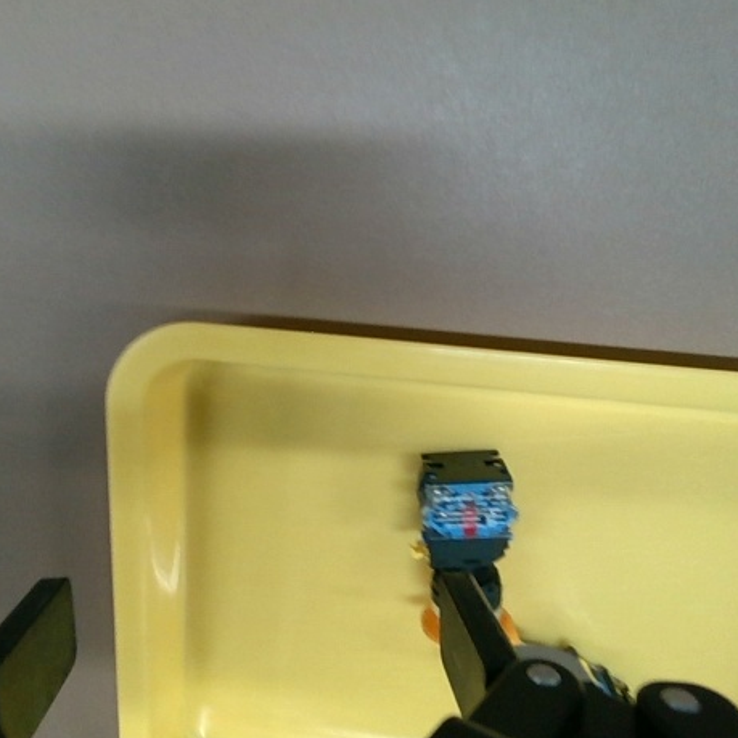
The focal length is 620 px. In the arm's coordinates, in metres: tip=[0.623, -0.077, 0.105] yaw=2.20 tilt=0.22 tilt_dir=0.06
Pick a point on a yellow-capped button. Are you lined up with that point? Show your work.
Yellow-capped button: pixel (467, 505)
Going straight down, the gripper lands at: (300, 423)
Offset right in the picture ~ 0.068 m
Offset up in the picture ~ -0.022 m
Picture right, in the arm's axes = (cos(yaw), sin(yaw)) = (cos(2.20), sin(2.20)) = (-0.589, 0.808)
Picture up, in the arm's axes = (-sin(yaw), cos(yaw)) = (-0.808, -0.589)
Move = offset right * picture right + offset up * picture up = 0.068 * (-0.589, 0.808) + (-0.022) * (-0.808, -0.589) = (-0.022, 0.068) m
New position = tip + move = (0.623, -0.077) + (-0.022, 0.068) = (0.601, -0.009) m
Length of the move = sqrt((-0.022)**2 + 0.068**2) = 0.071 m
Lined up (within 0.02 m)? 0.071 >= 0.02, so no
